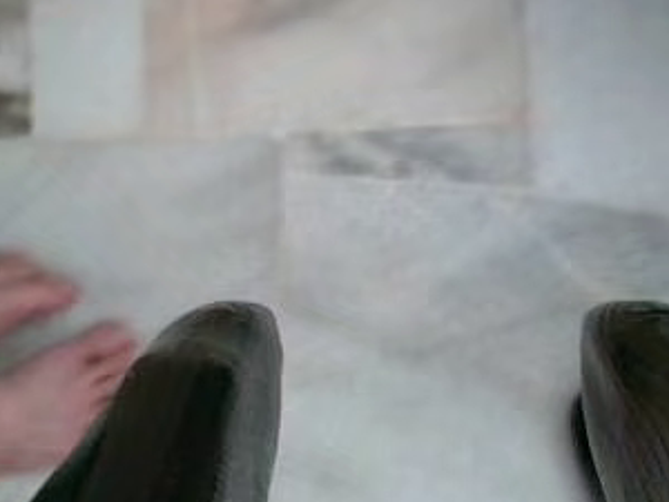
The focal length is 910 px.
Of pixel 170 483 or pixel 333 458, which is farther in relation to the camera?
pixel 333 458

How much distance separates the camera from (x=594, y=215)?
0.655 m

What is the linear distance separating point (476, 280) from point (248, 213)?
18.9 centimetres

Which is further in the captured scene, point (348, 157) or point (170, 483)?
point (348, 157)

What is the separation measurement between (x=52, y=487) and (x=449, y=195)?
63.0cm

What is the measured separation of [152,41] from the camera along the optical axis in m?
0.784

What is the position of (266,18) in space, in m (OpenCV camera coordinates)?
(-0.056, -0.192, 0.760)

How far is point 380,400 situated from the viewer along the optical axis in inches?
26.35

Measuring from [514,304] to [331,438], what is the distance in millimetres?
167

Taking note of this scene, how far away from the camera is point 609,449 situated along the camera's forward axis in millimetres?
91

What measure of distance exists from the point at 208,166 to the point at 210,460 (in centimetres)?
68.9

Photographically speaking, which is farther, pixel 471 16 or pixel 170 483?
pixel 471 16

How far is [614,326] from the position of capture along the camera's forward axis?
0.297 feet

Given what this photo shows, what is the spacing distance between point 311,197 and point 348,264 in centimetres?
6.3

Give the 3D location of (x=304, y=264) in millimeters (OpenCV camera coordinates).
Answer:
(-23, 10, 706)

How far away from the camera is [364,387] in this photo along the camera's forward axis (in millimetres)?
674

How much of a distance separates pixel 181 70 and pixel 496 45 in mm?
262

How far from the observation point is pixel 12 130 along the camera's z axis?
2.651 ft

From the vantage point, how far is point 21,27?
823 millimetres

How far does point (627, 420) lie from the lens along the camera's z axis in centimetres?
8.3

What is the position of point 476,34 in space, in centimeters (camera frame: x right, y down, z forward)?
(11.1, -16.8, 70.8)
